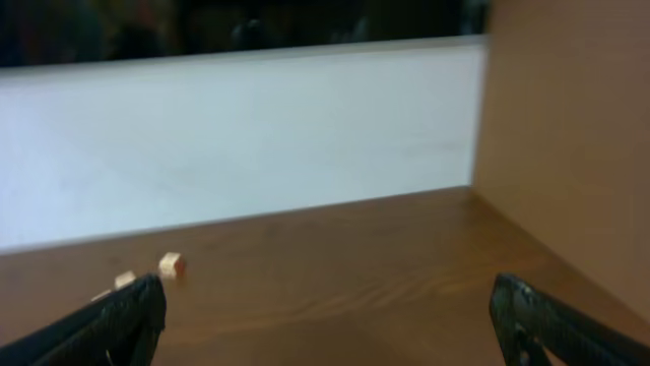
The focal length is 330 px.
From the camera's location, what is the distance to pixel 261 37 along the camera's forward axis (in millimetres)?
664

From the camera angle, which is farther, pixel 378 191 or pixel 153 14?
pixel 378 191

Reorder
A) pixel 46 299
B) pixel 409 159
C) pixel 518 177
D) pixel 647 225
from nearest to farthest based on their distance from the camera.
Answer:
pixel 647 225, pixel 46 299, pixel 518 177, pixel 409 159

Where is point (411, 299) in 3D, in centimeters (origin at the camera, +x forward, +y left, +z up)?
(55.3, -15.1, -19.8)

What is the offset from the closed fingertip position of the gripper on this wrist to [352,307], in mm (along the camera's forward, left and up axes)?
(450, -51, -173)

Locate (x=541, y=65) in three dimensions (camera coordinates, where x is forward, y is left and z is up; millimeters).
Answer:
(630, -424, 224)

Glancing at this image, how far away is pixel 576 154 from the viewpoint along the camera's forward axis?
0.58 metres

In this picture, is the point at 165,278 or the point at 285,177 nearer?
the point at 165,278

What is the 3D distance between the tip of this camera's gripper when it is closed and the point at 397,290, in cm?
52.0

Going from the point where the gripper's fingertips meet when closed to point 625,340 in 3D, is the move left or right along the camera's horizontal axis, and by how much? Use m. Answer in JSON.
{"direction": "right", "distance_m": 0.056}

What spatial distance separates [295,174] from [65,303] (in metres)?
0.50

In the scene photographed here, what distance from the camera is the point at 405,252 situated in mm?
664

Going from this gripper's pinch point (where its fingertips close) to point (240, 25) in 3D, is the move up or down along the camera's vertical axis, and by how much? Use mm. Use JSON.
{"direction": "up", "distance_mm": 343}

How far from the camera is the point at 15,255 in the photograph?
700mm

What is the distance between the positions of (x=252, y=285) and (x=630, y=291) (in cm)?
61.9

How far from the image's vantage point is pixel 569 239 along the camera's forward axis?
0.61 m

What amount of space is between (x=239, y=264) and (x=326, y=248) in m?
0.18

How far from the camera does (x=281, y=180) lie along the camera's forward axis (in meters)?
0.79

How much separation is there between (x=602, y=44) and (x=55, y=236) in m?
1.14

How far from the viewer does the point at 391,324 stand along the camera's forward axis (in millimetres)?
510

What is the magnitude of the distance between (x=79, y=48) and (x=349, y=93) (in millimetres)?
537

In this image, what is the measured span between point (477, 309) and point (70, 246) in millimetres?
836

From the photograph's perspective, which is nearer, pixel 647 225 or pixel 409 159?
pixel 647 225

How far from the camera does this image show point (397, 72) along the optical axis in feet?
2.43

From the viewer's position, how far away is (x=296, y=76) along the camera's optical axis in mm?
703

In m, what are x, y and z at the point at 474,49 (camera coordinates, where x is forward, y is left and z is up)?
(0.754, -0.352, 0.305)

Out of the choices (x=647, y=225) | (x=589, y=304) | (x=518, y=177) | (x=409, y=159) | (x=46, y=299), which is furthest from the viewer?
(x=409, y=159)
